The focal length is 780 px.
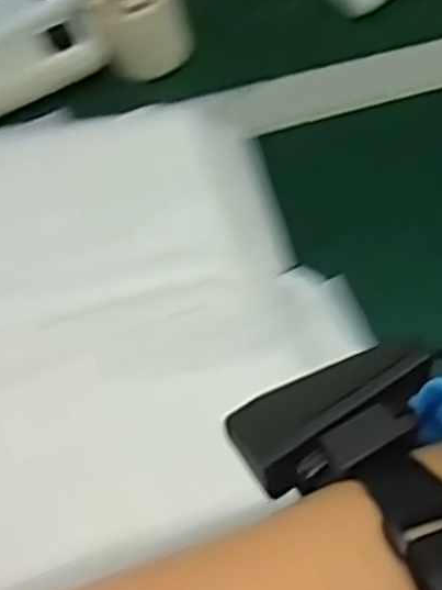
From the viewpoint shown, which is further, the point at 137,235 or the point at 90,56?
the point at 90,56

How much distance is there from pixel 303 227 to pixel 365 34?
0.17 m

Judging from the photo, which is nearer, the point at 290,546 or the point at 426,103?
the point at 290,546

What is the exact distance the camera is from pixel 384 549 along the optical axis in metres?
0.20

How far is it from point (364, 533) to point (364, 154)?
39.4cm

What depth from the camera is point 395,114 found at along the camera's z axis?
0.55 metres

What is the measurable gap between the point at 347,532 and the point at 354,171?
0.40 m

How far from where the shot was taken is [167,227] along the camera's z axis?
1.558 ft

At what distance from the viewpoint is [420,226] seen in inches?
21.39

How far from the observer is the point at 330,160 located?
1.878 feet

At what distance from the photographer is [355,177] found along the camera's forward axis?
566 mm

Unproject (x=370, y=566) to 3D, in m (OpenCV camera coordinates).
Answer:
(0.039, 0.071, 0.200)

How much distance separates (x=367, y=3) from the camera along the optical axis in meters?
0.56

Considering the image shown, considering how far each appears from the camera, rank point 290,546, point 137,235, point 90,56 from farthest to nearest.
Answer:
point 90,56, point 137,235, point 290,546

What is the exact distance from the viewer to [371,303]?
56.1cm

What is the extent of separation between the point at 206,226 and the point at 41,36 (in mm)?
170

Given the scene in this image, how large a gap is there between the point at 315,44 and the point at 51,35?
0.21 m

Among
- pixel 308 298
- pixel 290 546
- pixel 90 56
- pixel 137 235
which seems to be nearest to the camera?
pixel 290 546

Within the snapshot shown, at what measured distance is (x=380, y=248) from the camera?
0.56 metres

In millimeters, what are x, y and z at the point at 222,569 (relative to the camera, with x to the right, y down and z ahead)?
(0, 69, 194)

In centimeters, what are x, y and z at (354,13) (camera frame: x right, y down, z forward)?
(9.6, -19.9, 56.6)

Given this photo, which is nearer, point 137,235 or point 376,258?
point 137,235

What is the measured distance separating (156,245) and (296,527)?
0.940ft
